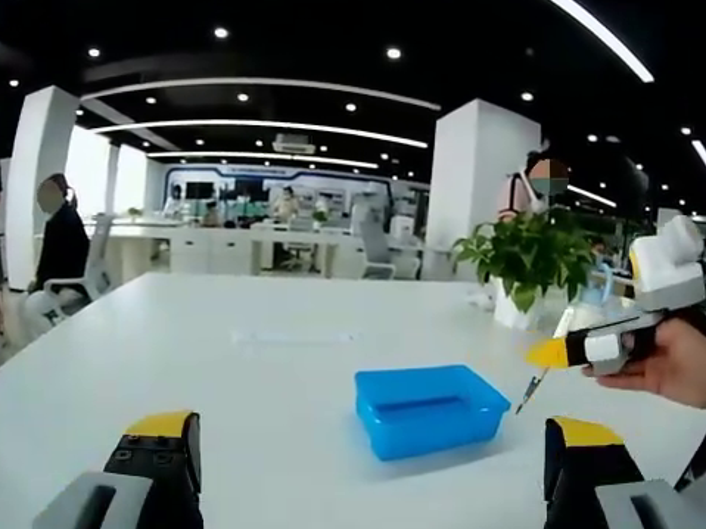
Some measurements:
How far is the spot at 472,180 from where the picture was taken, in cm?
~294.2 centimetres
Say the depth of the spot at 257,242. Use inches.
~112.7 inches
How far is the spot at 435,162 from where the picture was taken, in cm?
~365.7 centimetres
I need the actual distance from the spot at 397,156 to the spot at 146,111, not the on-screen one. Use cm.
~428.5 centimetres
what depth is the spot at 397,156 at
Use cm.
~517.9 centimetres
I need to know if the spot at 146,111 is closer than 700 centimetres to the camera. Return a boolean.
true
